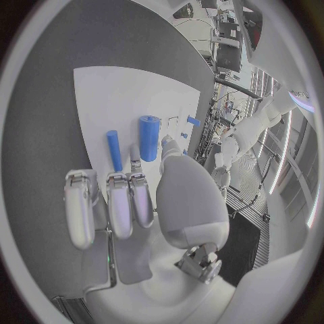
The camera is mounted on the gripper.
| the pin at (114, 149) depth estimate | 111 mm |
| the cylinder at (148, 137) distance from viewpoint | 135 mm |
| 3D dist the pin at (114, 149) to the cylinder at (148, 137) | 52 mm |
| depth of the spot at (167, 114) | 192 mm |
